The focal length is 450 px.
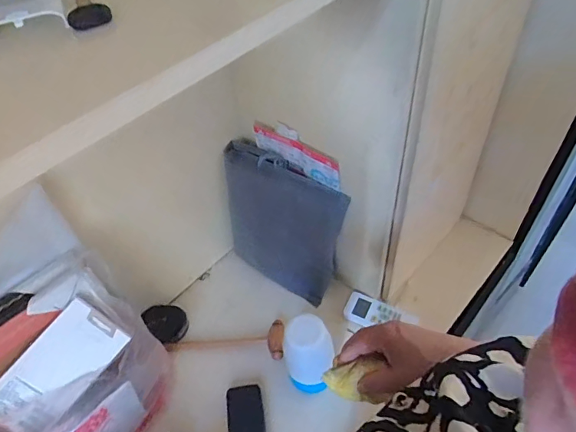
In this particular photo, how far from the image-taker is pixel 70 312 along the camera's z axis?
586 mm

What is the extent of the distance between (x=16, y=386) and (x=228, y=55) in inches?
20.73

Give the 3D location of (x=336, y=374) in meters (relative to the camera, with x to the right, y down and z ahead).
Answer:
(0.056, 0.182, 0.517)

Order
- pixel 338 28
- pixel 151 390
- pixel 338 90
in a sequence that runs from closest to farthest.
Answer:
pixel 338 28 < pixel 338 90 < pixel 151 390

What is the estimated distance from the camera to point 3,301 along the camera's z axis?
0.56m

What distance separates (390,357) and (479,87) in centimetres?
38.9

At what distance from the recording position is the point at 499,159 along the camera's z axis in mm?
853

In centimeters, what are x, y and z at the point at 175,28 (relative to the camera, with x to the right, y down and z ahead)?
(-14.8, -24.5, 59.1)

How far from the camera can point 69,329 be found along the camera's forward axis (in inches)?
23.13

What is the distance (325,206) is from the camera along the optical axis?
28.89 inches

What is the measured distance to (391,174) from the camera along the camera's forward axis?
0.65 metres

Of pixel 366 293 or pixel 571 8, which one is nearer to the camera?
pixel 571 8

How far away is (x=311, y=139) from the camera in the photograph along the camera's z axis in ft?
2.19

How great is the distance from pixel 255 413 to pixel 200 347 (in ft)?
0.50

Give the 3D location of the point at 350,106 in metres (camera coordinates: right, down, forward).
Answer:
(0.079, -0.137, 0.564)

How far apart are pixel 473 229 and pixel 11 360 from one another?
83.4 centimetres

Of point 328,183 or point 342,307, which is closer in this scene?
point 328,183

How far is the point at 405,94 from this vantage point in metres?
0.53

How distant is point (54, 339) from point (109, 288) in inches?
3.59

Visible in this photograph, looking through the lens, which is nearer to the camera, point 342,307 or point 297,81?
point 297,81

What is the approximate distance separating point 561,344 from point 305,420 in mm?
704

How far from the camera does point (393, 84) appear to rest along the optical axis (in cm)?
51.5

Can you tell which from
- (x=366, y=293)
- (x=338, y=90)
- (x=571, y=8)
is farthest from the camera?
(x=366, y=293)
